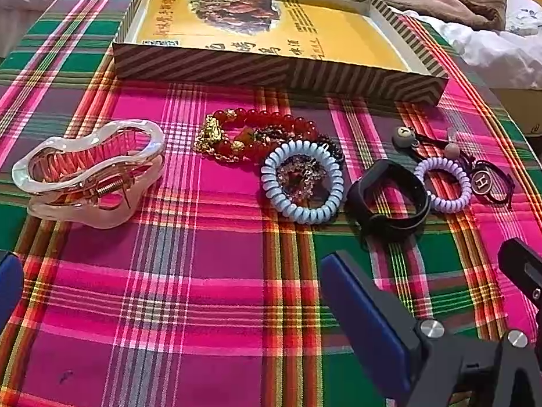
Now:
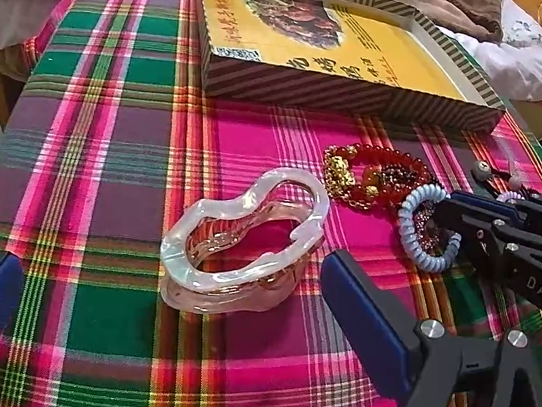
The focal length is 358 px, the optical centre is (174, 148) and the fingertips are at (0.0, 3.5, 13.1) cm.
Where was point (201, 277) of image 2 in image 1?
[33, 183]
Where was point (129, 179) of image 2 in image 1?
[38, 137]
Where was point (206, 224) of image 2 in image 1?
[51, 154]
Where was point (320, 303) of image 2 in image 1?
[157, 232]
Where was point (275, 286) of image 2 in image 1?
[106, 207]
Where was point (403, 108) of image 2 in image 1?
[313, 79]
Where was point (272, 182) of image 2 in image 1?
[114, 128]
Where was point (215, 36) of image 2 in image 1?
[144, 31]
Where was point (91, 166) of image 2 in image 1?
[15, 128]
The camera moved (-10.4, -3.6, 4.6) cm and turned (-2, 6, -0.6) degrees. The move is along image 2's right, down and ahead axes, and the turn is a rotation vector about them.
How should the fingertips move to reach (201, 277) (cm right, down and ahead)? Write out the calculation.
Same point in image 1: (33, 183)
Lens distortion: small
Corrected for the turn = (33, 183) rotated by (2, -6, 0.6) degrees = (-12, 170)
Disparity in x = -12 − 201 = -213 px
Pixels from centre = -12 − 174 = -186 px
Depth = (focal length × move right − pixels from centre × move ahead) ÷ disparity = (358 × (-10.4) − (-186) × 4.6) ÷ (-213) = (-3723.2 − (-855.6)) ÷ (-213) = -2867.6 ÷ (-213) = 13.5 cm
Right of the camera ≈ 1.1 cm
Down from the camera ≈ 5.0 cm
Offset = (right, down, depth) − fingertips = (1.1, 5.0, 13.5) − (0.0, 3.5, 13.1) = (1.1, 1.5, 0.4) cm
Between the fingers? maybe
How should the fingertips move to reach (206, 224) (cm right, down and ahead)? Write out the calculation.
Same point in image 1: (51, 154)
Lens distortion: small
Corrected for the turn = (51, 154) rotated by (2, -6, 0.6) degrees = (7, 140)
Disparity in x = 7 − 206 = -199 px
Pixels from centre = 7 − 174 = -167 px
Depth = (focal length × move right − pixels from centre × move ahead) ÷ disparity = (358 × (-10.4) − (-167) × 4.6) ÷ (-199) = (-3723.2 − (-768.2)) ÷ (-199) = -2955 ÷ (-199) = 14.8 cm
Right of the camera = (x − centre x) × depth ÷ focal length = (206 − 174) × 14.8 ÷ 358 = 1.3 cm
Down from the camera = (y − centre y) × depth ÷ focal length = (224 − 148) × 14.8 ÷ 358 = 3.1 cm
Offset = (right, down, depth) − fingertips = (1.3, 3.1, 14.8) − (0.0, 3.5, 13.1) = (1.3, -0.4, 1.7) cm
Between the fingers? no
